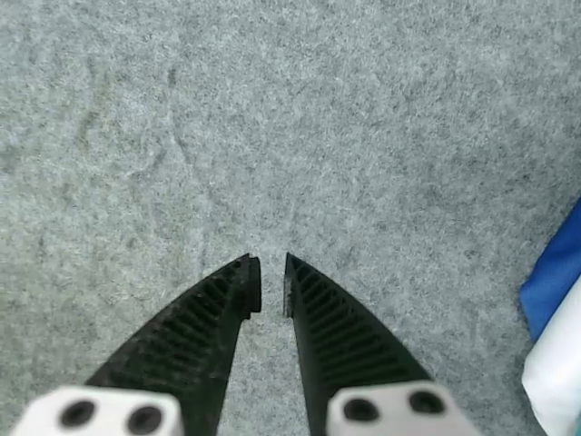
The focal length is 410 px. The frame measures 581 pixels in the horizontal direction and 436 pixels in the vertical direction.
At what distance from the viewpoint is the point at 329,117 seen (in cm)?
19.6

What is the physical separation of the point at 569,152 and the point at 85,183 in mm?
235

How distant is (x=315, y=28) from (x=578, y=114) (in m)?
0.127

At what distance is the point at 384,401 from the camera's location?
7.6 centimetres

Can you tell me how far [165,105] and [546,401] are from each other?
21.6 cm

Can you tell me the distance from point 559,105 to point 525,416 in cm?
16.1

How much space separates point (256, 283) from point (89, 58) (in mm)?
147

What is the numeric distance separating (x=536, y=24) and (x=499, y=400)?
0.187m

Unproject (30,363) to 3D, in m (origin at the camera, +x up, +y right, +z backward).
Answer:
(-0.087, -0.147, -0.238)

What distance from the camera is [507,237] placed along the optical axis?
0.667ft

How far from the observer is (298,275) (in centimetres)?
12.7

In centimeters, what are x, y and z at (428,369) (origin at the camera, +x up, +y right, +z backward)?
(-8.3, 7.6, -21.9)

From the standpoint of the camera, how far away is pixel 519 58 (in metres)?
0.187

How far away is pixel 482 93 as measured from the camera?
0.625 ft

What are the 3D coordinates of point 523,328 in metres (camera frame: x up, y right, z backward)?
(-0.059, 0.121, -0.211)

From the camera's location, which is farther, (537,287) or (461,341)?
(461,341)

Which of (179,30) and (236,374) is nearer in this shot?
(179,30)

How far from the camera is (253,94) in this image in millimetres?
196

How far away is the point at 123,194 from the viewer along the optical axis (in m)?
0.210

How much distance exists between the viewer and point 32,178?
213 millimetres
